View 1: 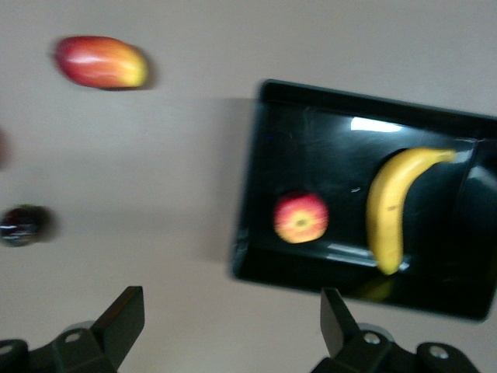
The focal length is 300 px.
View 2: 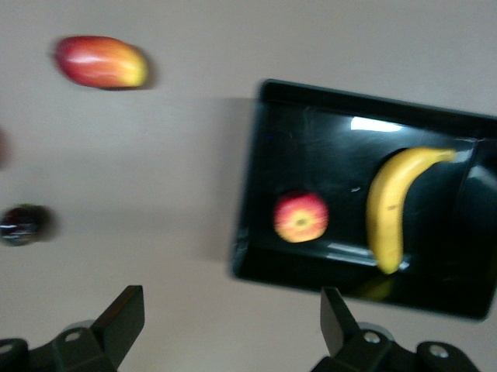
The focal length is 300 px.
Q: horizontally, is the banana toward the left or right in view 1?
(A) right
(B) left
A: (A) right
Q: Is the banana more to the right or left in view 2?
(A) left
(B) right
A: (B) right
